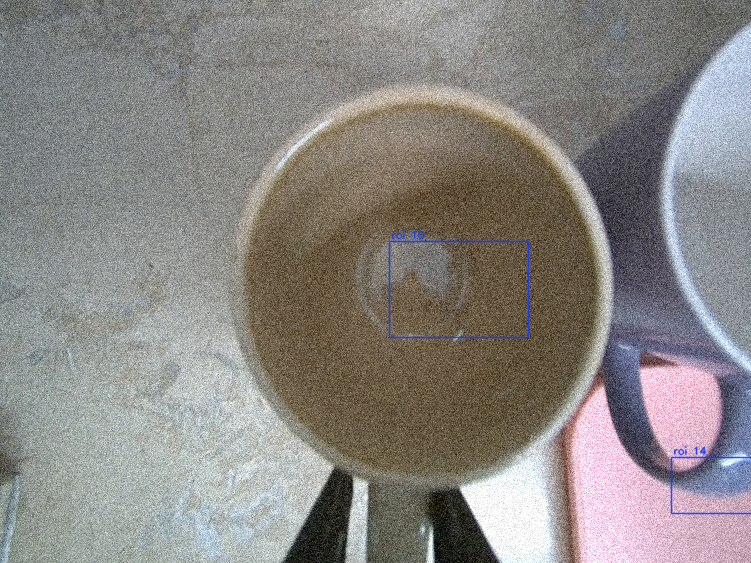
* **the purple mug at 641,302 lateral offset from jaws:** Right: 6.8 cm
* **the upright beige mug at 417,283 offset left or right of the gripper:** Right: 1.4 cm
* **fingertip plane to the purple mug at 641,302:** 0.9 cm
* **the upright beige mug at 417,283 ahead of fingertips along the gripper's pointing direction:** 6.7 cm
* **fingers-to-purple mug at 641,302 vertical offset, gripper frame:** Up: 4.4 cm
